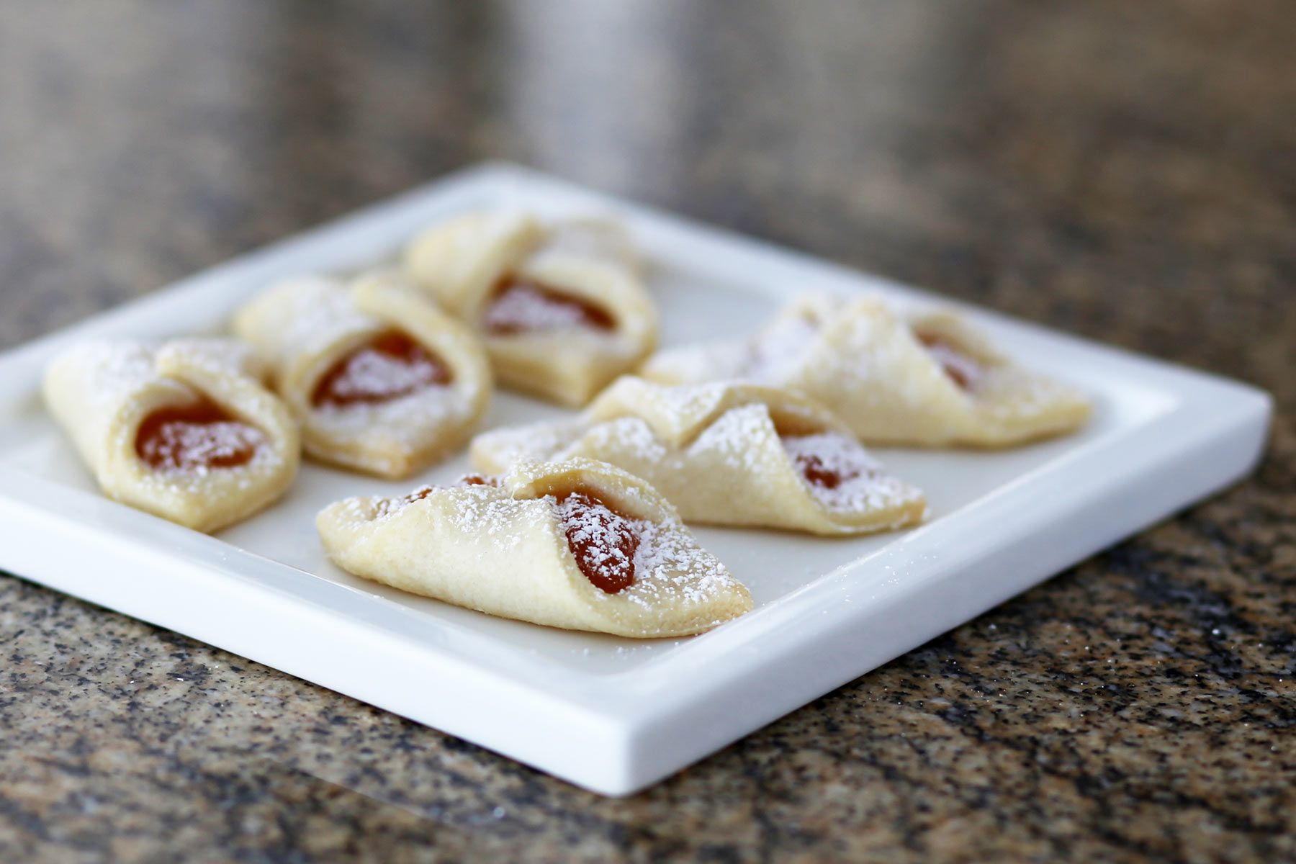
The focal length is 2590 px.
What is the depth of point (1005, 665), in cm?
36.8
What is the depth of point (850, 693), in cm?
35.9
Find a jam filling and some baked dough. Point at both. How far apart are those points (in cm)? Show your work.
Jam filling: pixel (380, 374), depth ≈ 43.0 cm
Baked dough: pixel (725, 457), depth ≈ 39.6 cm
Gap in the image plane ≈ 5.8 cm
Depth gap = 43.0 - 39.6 = 3.4 cm
Distance = √(gap in the image plane² + depth gap²) = √(5.8² + 3.4²) = 6.7 cm
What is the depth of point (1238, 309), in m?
0.506
